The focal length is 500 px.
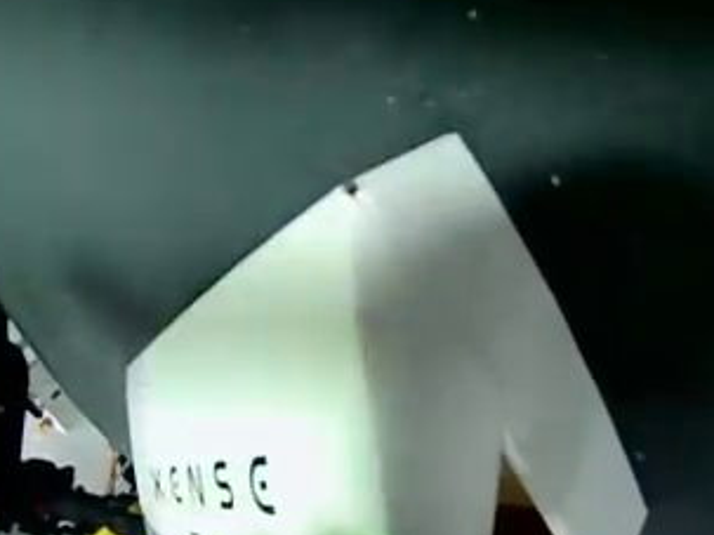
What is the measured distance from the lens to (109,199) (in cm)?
23.6

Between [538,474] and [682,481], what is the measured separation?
0.061 m

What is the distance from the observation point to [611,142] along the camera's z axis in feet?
0.316

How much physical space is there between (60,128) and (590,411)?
27.6cm

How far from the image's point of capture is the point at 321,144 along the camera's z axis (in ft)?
0.474

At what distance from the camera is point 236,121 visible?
15.8 cm

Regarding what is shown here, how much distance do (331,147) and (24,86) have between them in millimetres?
217

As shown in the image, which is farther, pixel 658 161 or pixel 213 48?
pixel 213 48

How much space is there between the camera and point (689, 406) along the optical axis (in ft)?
0.364

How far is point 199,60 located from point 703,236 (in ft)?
0.505

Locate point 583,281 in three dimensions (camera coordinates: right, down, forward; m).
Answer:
(0.057, 0.001, 0.117)

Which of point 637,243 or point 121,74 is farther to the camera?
point 121,74

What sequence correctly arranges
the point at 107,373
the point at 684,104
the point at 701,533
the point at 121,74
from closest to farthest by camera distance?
the point at 684,104 → the point at 701,533 → the point at 121,74 → the point at 107,373

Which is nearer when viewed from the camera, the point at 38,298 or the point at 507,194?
the point at 507,194

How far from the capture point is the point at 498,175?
11.8 centimetres

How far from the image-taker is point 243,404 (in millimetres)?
134

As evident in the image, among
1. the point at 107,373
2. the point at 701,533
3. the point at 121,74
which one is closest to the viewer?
the point at 701,533

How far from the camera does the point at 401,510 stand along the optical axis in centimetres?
9.2

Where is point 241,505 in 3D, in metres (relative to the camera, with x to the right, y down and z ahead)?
(-0.036, 0.070, 0.134)

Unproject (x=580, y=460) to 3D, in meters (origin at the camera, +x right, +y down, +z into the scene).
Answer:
(0.063, 0.051, 0.120)

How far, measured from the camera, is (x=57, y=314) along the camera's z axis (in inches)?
16.71

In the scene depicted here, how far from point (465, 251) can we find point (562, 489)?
6.9 centimetres

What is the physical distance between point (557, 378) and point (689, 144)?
0.228ft
